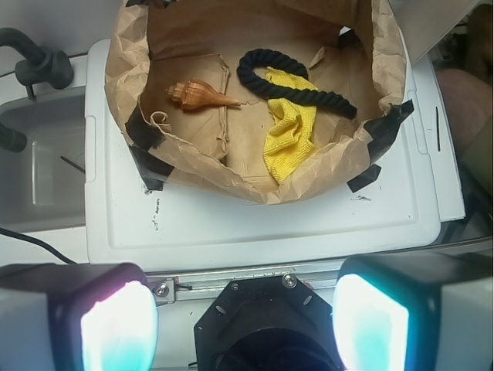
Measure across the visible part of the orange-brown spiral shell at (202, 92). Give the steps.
Actual span ≈ 2.9 cm
Edges: (201, 80), (205, 107)
Apparent span = √((205 − 201)² + (107 − 80)²) = 27 px
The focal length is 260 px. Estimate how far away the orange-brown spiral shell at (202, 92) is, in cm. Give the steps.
Distance = focal length × actual span / apparent span = 260 × 2.9 / 27 = 27.9 cm
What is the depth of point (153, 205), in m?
0.298
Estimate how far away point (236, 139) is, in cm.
29.8
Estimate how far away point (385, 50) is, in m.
0.200
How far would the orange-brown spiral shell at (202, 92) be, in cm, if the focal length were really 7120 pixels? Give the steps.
Distance = focal length × actual span / apparent span = 7120 × 2.9 / 27 = 764.7 cm
